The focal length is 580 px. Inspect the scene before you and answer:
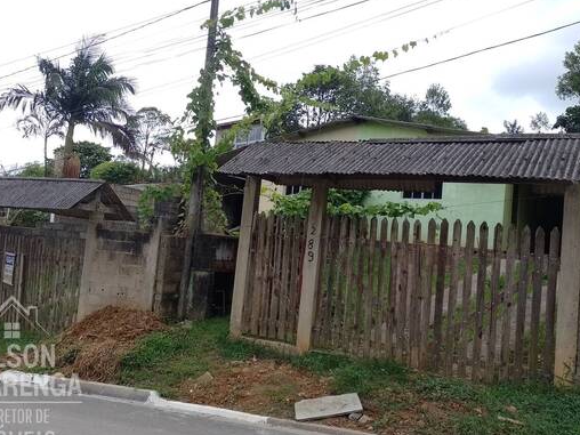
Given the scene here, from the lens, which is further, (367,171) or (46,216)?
(46,216)

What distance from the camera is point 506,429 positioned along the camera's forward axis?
18.7ft

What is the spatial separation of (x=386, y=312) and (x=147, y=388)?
3263mm

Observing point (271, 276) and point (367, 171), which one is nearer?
point (367, 171)

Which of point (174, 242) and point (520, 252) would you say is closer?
point (520, 252)

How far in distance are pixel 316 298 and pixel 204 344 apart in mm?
1956

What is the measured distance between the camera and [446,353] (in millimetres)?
6975

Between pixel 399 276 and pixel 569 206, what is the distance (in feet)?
7.03

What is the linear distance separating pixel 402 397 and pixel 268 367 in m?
1.99

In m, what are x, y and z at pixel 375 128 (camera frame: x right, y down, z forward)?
(2.71, -2.84, 18.35)

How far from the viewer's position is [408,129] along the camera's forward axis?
1782cm

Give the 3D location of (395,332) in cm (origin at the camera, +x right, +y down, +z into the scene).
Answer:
(133, 145, 734)

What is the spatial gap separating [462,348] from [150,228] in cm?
548

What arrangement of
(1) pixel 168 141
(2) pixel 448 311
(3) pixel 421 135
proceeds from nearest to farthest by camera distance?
(2) pixel 448 311 < (1) pixel 168 141 < (3) pixel 421 135

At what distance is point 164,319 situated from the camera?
957 cm

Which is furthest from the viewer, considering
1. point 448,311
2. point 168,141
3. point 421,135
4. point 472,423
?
point 421,135

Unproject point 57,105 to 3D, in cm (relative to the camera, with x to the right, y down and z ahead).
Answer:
(-842, -405, 2064)

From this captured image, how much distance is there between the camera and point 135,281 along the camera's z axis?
9.81 metres

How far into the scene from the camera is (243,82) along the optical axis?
10371 mm

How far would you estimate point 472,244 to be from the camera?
22.7 ft

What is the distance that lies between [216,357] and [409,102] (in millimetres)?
26680

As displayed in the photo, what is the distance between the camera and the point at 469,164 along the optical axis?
22.3 ft

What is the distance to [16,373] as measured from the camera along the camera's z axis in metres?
8.46
